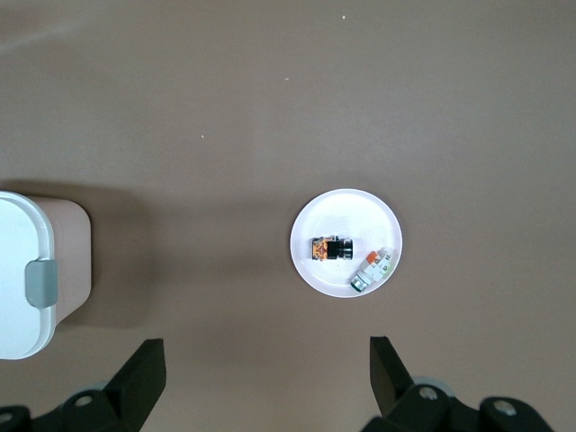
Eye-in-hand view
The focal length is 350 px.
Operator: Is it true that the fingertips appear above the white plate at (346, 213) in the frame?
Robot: No
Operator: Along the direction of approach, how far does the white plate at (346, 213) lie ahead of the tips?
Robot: Approx. 0.423 m
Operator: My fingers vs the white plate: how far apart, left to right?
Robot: 0.110 m to the right
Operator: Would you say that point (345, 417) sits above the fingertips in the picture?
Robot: No
